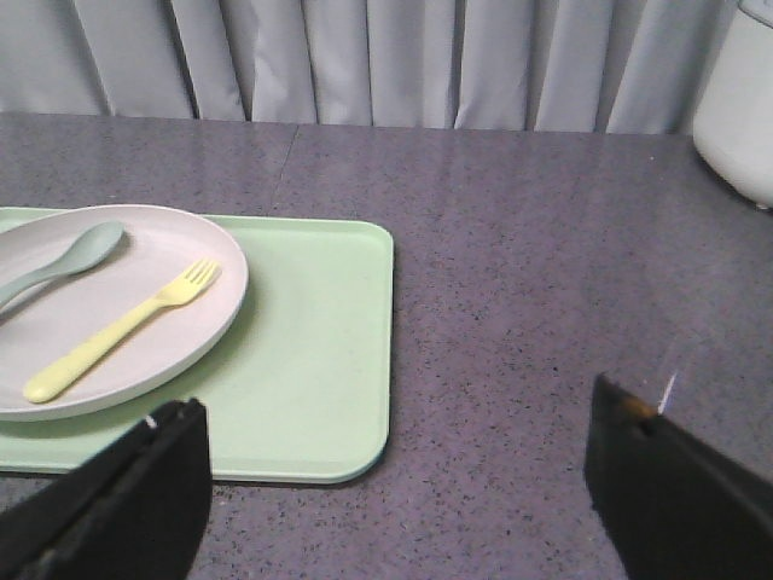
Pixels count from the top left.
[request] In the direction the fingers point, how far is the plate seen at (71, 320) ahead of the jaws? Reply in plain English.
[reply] Moving straight along its axis, the tool tip reaches the level of the plate seen at (71, 320) after 11.6 inches.
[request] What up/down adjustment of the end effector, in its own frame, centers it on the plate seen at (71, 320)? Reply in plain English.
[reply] In the tool frame, the vertical correction needed to align with the plate seen at (71, 320) is 4.4 inches down.
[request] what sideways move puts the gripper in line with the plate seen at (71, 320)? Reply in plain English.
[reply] The left/right displacement of the plate seen at (71, 320) relative to the tool tip is 9.0 inches left.
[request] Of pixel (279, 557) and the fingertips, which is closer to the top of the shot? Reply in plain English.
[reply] The fingertips are nearer the top of the shot than pixel (279, 557).
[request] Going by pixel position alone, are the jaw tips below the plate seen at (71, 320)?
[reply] Yes.
